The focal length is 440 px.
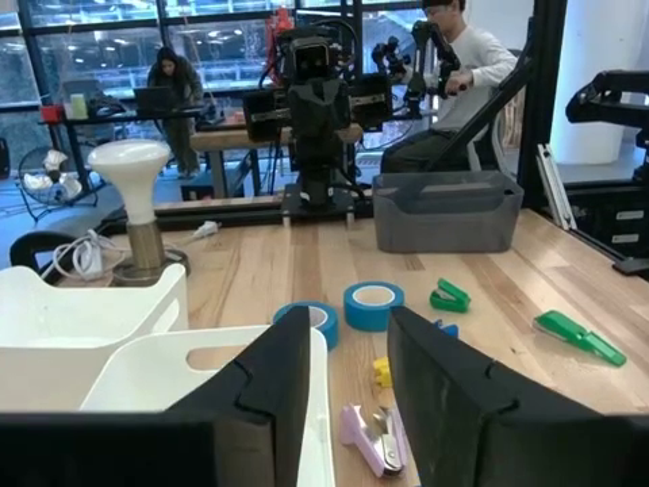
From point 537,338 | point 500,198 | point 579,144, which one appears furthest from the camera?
point 579,144

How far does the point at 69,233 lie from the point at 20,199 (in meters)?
4.156

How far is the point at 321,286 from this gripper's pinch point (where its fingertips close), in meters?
0.424

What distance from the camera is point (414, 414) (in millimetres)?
87

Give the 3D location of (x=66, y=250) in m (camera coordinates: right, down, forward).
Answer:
(-0.351, 0.010, 0.582)

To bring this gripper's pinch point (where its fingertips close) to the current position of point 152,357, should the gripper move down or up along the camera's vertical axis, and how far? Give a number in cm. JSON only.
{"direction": "down", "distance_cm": 5.7}

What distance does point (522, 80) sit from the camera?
68.6cm

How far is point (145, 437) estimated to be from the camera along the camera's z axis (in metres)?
0.034

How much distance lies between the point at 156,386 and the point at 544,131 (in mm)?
691

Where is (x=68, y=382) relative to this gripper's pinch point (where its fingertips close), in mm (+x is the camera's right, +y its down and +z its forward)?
(-184, 76, 185)

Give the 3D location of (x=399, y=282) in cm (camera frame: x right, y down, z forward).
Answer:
(9.0, 4.6, 53.0)

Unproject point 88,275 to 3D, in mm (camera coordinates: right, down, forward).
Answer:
(-312, 42, 567)

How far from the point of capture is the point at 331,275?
0.555 metres

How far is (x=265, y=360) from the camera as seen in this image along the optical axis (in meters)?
0.074

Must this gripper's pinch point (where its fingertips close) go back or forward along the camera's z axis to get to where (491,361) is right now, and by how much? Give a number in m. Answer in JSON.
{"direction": "back", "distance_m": 0.034}

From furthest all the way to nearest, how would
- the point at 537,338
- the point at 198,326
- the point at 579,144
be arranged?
the point at 579,144 → the point at 198,326 → the point at 537,338

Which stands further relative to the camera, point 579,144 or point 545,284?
point 579,144

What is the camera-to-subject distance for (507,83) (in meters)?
0.691

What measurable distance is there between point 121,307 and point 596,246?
0.593 metres

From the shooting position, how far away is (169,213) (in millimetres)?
801

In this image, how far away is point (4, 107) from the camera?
3928 mm

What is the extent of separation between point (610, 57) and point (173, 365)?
13.997 feet

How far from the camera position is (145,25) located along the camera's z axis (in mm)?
3753

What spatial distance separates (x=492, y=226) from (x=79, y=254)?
556 millimetres

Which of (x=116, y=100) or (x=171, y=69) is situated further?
(x=116, y=100)

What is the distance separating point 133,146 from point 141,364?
304mm
